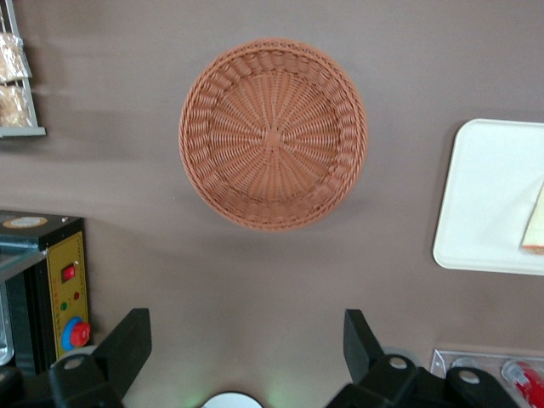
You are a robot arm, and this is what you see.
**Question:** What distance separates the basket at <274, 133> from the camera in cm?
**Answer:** 55.2 cm.

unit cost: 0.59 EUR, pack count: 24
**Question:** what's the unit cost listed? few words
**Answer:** 0.59 EUR

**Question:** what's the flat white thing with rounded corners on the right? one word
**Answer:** Tray

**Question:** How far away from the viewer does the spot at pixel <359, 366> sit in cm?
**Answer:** 12.0 cm.

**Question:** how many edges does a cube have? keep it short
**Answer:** 12 edges

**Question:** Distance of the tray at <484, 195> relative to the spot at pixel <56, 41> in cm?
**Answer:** 77.1 cm.

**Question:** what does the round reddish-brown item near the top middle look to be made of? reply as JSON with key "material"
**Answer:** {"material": "wicker"}

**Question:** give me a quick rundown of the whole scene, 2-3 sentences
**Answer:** Top-down view of a grey-brown surface with a round woven basket near the upper middle and a white tray at the right edge. On the left there's a black and yellow machine with a red and blue knob, and a rack with clear-wrapped packs above it. Two black gripper fingers reach in from the bottom.

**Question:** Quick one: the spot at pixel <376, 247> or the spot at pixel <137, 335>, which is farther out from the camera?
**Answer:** The spot at pixel <376, 247>.

